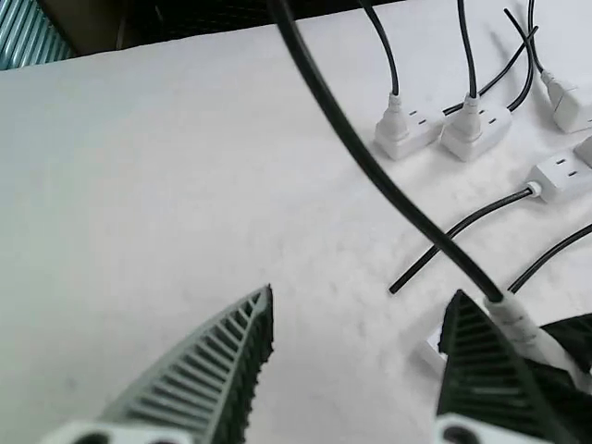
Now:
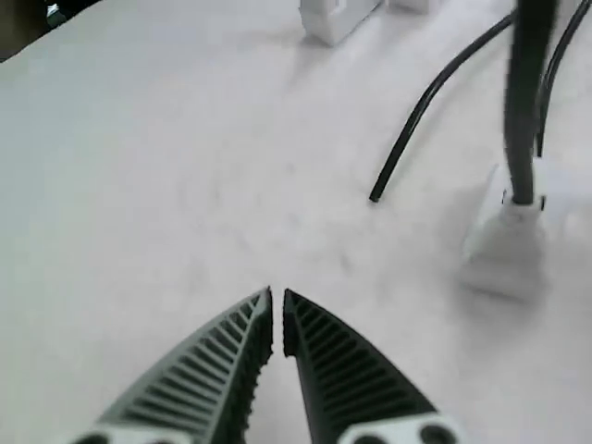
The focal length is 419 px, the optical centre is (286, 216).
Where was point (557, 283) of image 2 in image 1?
hidden
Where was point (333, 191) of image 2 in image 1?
[365, 274]
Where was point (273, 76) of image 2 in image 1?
[341, 165]
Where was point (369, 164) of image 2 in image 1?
[396, 263]
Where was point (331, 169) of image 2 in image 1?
[368, 257]
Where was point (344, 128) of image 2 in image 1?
[385, 229]
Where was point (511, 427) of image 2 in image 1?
out of view
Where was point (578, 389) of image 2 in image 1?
out of view
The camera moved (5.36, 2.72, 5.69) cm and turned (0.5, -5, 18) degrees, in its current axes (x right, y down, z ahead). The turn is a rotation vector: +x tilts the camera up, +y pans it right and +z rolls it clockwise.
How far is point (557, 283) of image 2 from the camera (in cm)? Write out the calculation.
In image 1: hidden, so can't triangulate
Depth ≈ 14.2 cm
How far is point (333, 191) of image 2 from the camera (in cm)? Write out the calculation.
In image 1: (365, 274)
Lens distortion: small
Corrected for the turn = (365, 274) rotated by (-0.5, 5, -18) degrees = (418, 245)
Disparity in x = 418 - 333 = 85 px
Pixels from centre = 418 - 286 = 132 px
Depth = (focal length × move right - pixels from centre × move ahead) / disparity = (419 × 5.36 - 132 × 5.69) / 85 = (2245.84 - 751.08) / 85 = 1494.76 / 85 = 17.6 cm
